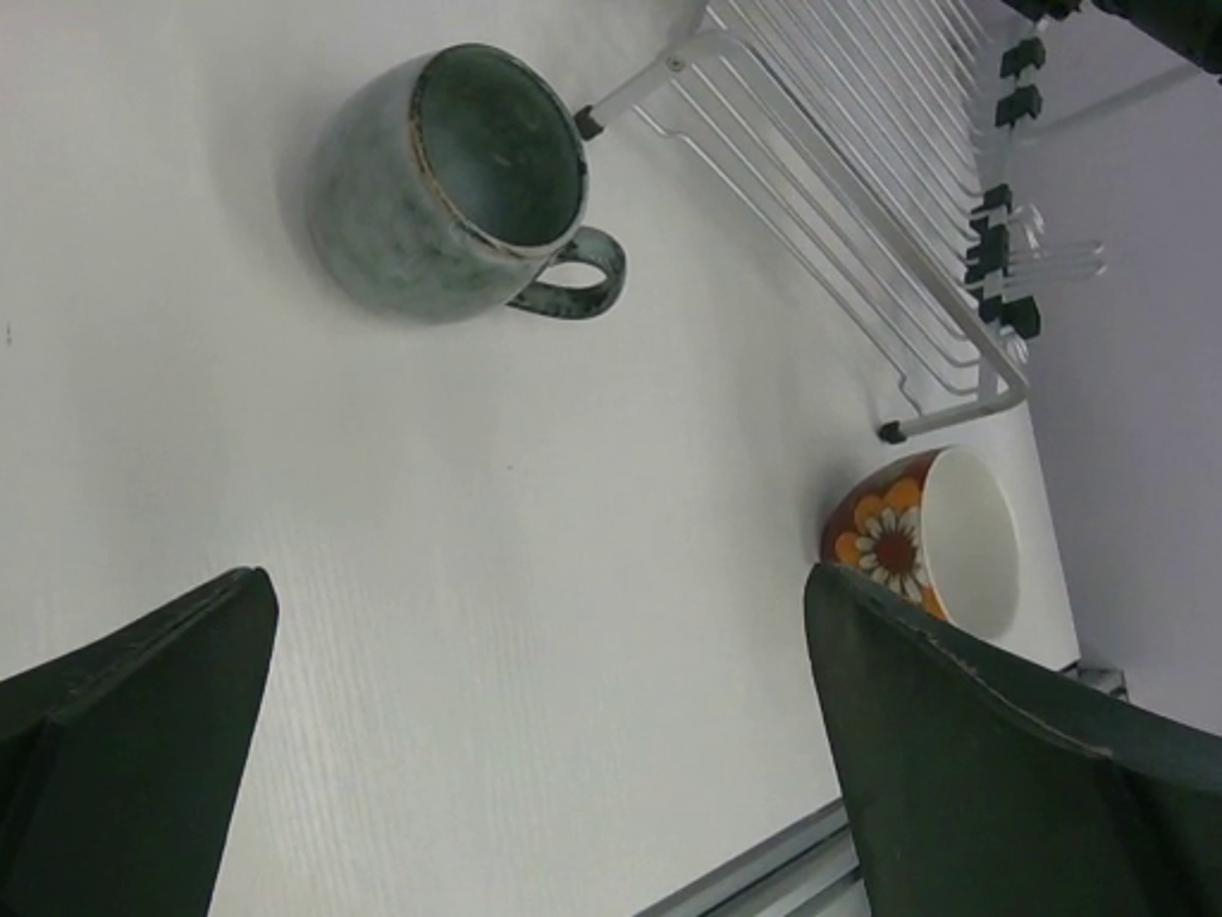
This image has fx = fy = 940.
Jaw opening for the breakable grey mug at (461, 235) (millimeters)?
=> Close to 107 mm.
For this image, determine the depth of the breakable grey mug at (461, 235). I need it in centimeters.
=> Approximately 31.6 cm.
